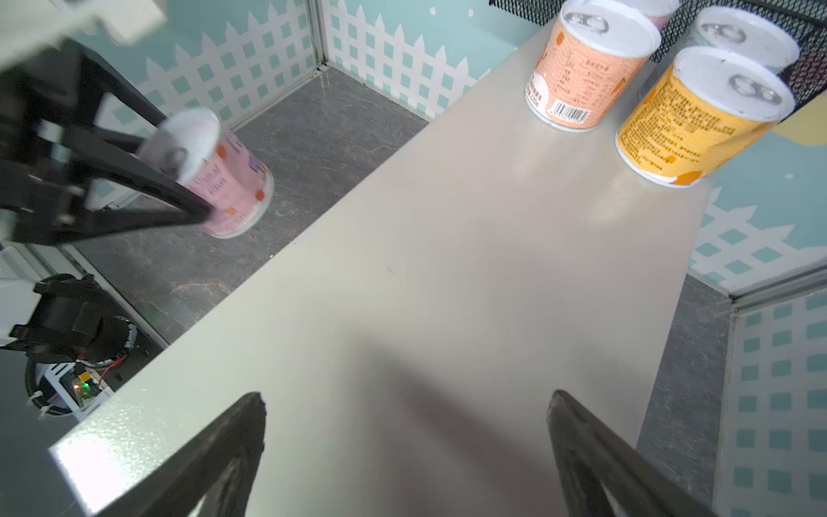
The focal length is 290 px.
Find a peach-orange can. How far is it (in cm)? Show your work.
Position in the image: (604, 40)
Edges: (547, 46), (628, 82)
Apparent span = √((628 - 547)² + (82 - 46)²) = 89 px
Real span ≈ 6.6 cm
Distance = focal length · real span / apparent span = 290 · 6.6 / 89 = 21.5 cm
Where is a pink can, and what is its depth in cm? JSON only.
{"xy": [194, 149], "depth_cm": 20.4}
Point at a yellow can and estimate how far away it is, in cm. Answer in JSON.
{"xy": [716, 101], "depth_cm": 18.2}
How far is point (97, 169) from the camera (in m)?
0.16
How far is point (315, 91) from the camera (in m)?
0.79
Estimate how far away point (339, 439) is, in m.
0.14
